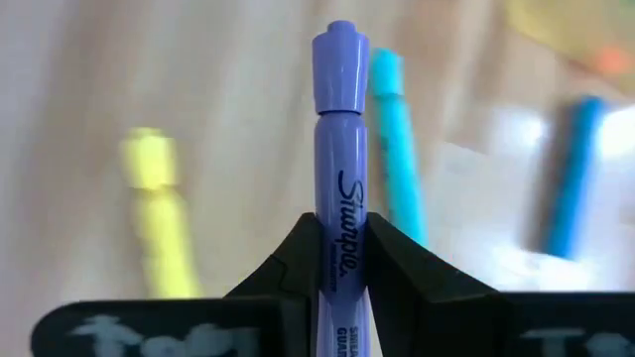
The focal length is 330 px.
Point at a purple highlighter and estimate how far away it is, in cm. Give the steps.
Pixel: (340, 46)
Endpoints: (316, 189), (367, 188)
Size in the image = √((367 - 316)² + (189 - 188)²) = 51 px
Real size ≈ 1.5 cm
Depth = focal length · real size / size in the image = 330 · 1.5 / 51 = 9.7 cm
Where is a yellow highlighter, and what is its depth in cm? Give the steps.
Pixel: (149, 148)
Endpoints: (136, 218), (185, 209)
Size in the image = √((185 - 136)² + (218 - 209)²) = 50 px
Real size ≈ 2.4 cm
Depth = focal length · real size / size in the image = 330 · 2.4 / 50 = 15.8 cm
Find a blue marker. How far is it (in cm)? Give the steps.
Pixel: (589, 110)
Endpoints: (556, 256), (593, 96)
Size in the image = √((593 - 556)² + (256 - 96)²) = 164 px
Real size ≈ 12.3 cm
Depth = focal length · real size / size in the image = 330 · 12.3 / 164 = 24.8 cm
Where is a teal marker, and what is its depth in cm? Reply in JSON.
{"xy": [407, 214], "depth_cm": 19.7}
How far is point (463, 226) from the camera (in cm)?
21.2
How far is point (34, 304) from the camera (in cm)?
15.1
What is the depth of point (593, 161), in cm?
24.2
